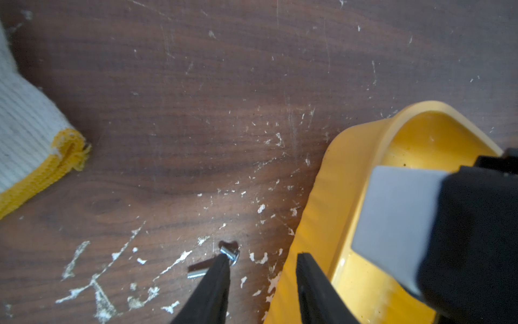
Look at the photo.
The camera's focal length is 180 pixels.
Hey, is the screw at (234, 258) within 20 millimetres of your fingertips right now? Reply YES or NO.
NO
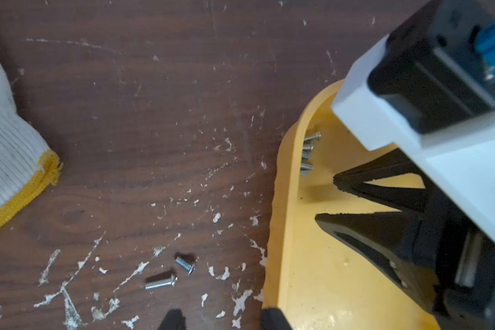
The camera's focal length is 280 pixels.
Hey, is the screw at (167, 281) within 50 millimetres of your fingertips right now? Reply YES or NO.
NO
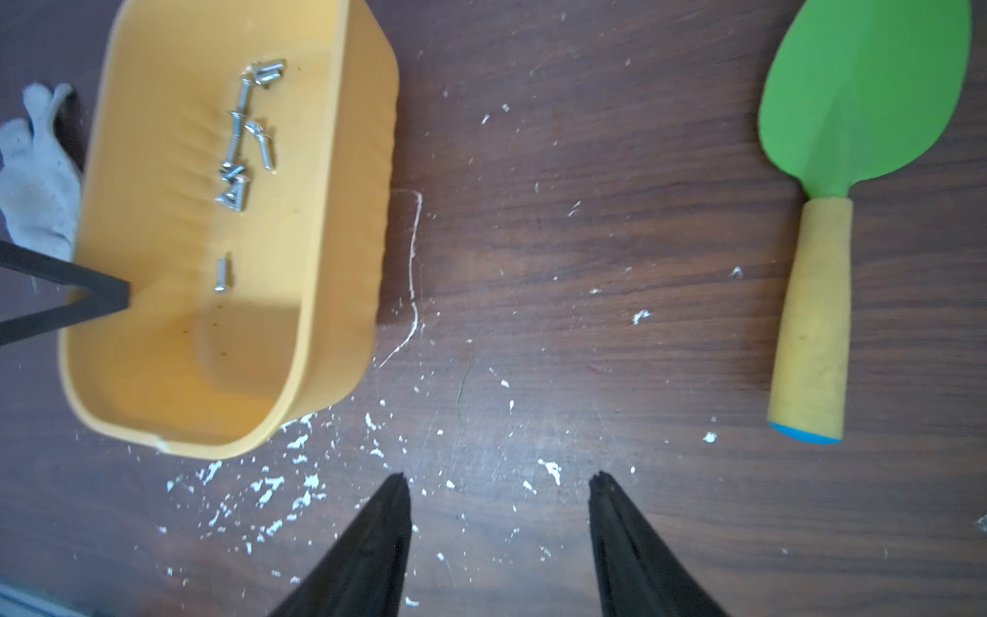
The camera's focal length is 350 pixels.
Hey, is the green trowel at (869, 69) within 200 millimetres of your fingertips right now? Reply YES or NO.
NO
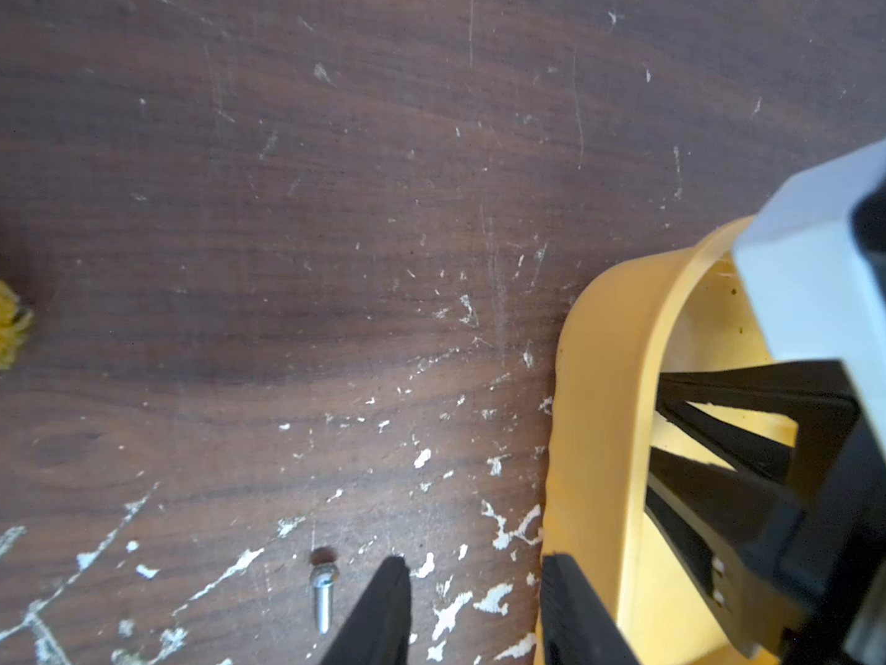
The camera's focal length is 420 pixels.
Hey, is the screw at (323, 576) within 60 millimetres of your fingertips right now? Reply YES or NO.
NO
